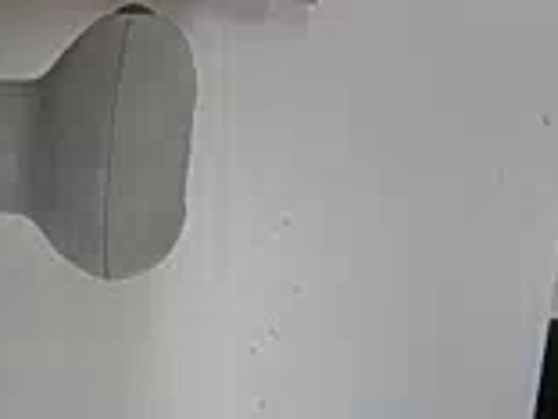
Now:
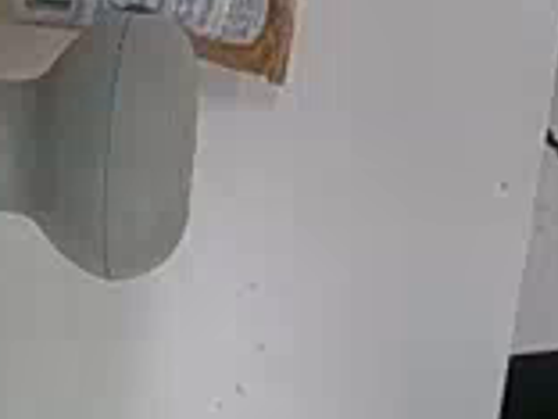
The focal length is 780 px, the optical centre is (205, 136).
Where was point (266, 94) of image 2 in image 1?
[297, 13]
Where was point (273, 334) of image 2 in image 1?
[308, 275]
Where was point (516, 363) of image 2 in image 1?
[551, 334]
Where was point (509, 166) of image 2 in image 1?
[551, 100]
